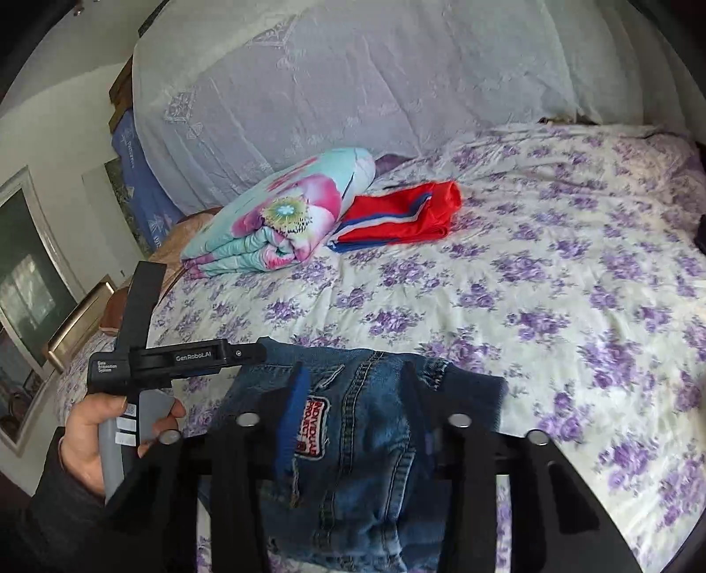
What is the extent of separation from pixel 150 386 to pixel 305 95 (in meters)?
0.776

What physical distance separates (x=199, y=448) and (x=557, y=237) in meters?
0.441

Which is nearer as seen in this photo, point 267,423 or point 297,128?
point 267,423

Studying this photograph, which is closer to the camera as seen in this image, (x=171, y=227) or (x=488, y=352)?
(x=488, y=352)

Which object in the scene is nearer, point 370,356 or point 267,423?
point 267,423

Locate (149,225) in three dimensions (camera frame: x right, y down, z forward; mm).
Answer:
(-1150, -425, 1161)

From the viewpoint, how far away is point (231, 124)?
68.5 cm

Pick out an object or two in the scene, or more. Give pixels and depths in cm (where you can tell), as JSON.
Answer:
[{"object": "jeans", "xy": [366, 423], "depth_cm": 14.6}, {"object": "white lace cover", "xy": [362, 88]}]

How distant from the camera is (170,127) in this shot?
2.269ft

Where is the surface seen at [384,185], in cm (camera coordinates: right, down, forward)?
(7.6, -29.3, 64.8)

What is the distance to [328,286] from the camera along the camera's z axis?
39.9 centimetres

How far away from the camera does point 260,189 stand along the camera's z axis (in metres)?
0.651

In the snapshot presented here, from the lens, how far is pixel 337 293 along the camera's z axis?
1.238 ft

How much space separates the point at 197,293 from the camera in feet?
1.783

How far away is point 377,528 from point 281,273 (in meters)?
0.420

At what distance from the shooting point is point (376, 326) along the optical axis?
0.996 ft

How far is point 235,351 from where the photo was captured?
0.677ft

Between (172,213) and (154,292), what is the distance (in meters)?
1.239
